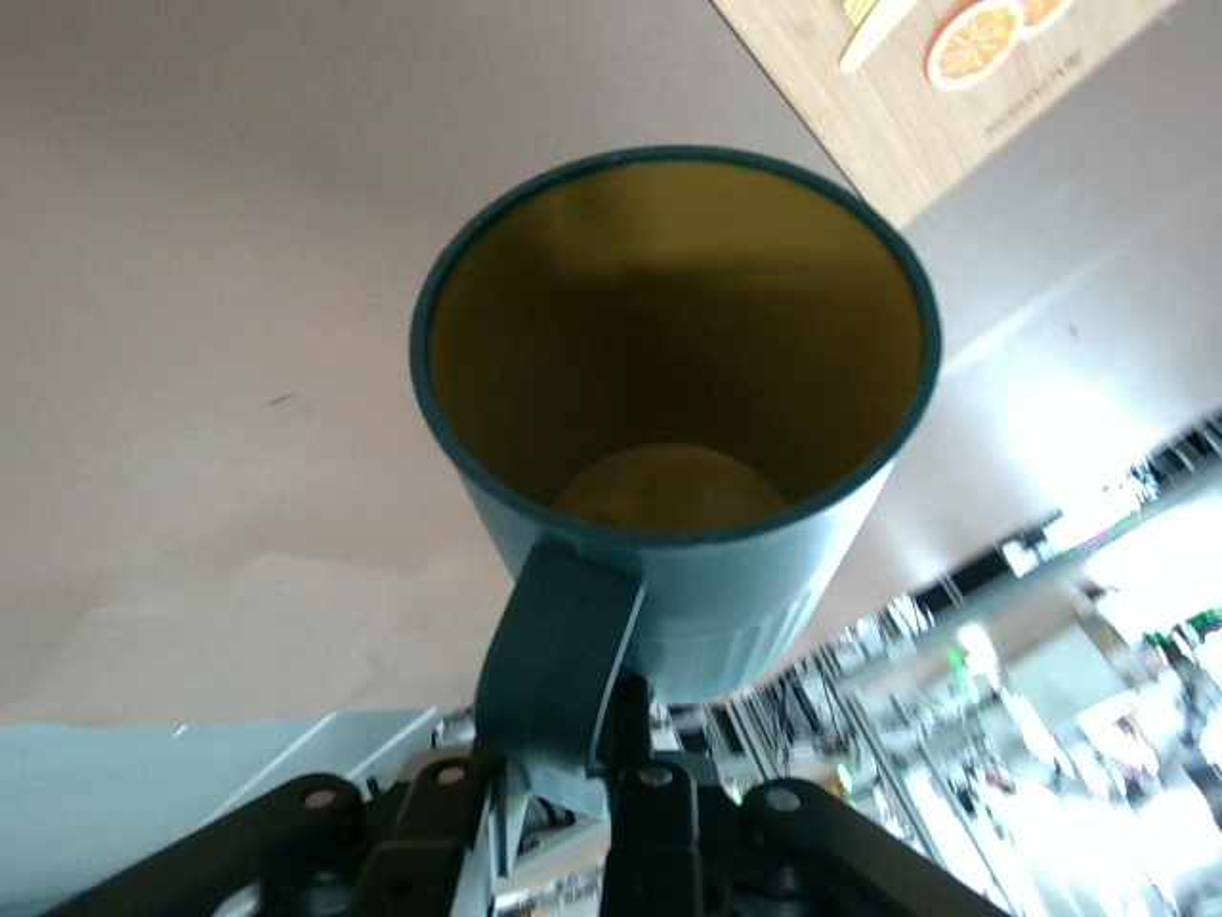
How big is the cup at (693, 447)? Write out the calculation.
Real size ≈ 11.0 cm
Endpoints: (637, 149), (738, 686)
Apparent size = √((738 - 637)² + (686 - 149)²) = 546 px
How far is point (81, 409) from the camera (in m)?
0.452
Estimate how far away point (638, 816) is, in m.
0.105
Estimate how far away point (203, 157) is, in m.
0.361
